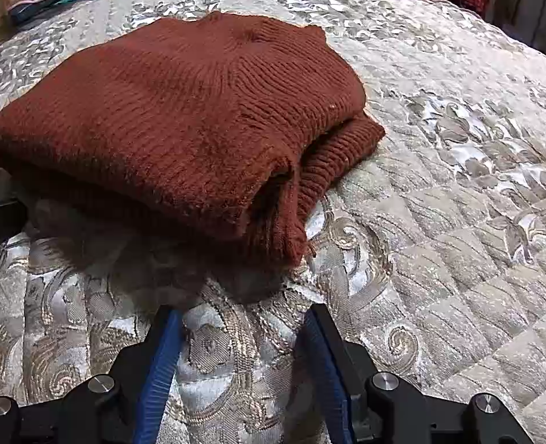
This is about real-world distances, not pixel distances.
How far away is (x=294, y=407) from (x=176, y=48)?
20.5 cm

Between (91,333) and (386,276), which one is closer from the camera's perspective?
(91,333)

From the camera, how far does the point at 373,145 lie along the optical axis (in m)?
0.189

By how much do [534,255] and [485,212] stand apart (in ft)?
0.127

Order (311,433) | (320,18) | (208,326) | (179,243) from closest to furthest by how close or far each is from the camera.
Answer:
(311,433)
(208,326)
(179,243)
(320,18)

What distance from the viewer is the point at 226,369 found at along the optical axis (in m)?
0.115

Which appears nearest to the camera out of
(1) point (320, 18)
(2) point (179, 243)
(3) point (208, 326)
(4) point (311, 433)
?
(4) point (311, 433)

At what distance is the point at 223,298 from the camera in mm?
132

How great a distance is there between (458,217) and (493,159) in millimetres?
75

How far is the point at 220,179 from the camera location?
116 mm

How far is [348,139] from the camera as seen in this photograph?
0.170 metres

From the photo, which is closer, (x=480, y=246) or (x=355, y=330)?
(x=355, y=330)

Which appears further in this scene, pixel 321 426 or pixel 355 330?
pixel 355 330

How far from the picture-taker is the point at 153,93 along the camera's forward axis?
154mm

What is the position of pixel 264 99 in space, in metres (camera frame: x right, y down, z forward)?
(-0.003, -0.052, 0.146)

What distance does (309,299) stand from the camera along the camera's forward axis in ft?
0.441

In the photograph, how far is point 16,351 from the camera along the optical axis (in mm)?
107

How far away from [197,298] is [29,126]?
115mm

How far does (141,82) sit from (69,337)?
4.91 inches

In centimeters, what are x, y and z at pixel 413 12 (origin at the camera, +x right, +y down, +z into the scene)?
(20.8, -29.6, 41.5)

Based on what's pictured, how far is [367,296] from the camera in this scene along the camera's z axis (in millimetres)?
137

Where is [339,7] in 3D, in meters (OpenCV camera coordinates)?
(0.090, -0.271, 0.388)

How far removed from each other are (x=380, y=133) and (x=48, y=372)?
194mm
